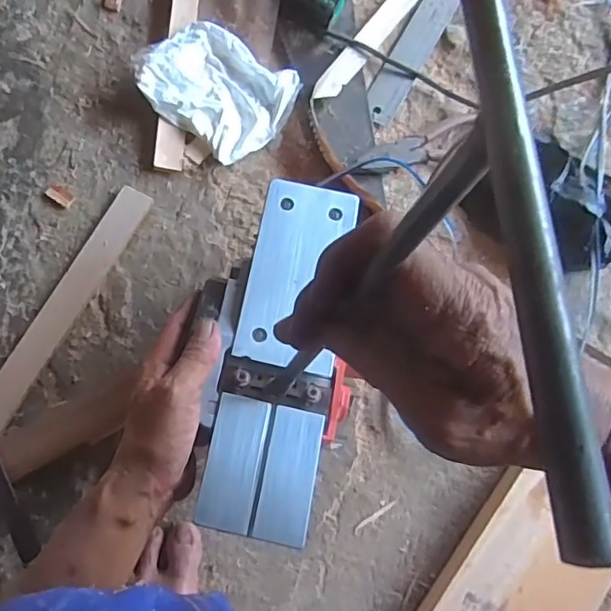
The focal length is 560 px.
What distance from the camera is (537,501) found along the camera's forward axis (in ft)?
1.752

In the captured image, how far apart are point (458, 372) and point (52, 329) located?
17.68 inches

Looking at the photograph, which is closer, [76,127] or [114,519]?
[114,519]

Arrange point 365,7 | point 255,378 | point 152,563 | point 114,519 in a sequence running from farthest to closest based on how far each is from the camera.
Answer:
point 365,7 > point 152,563 > point 255,378 > point 114,519

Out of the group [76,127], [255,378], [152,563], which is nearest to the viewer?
[255,378]

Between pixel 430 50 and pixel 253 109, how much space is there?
0.229 m

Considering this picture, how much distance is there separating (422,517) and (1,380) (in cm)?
43.3

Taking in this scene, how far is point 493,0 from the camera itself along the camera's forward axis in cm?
15.2

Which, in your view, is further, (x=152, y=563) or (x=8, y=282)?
(x=8, y=282)

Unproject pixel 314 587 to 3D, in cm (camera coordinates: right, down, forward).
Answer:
(0.4, 26.3, 51.7)

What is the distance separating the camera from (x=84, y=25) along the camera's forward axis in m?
0.643

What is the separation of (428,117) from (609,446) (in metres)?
0.528

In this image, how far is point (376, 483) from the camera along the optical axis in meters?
0.552

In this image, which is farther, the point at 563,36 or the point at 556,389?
the point at 563,36

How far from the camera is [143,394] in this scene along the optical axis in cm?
36.7

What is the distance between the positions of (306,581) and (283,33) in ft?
1.922

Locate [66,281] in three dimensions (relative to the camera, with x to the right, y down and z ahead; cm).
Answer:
(-25.2, -2.5, 55.2)

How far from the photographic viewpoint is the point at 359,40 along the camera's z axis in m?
0.677

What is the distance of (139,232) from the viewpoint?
1.905 ft

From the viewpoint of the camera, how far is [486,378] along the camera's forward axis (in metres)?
0.218

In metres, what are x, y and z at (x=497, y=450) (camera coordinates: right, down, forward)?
(0.072, 0.057, 0.229)

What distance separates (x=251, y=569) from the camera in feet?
1.678

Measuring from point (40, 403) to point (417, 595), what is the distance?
406 millimetres
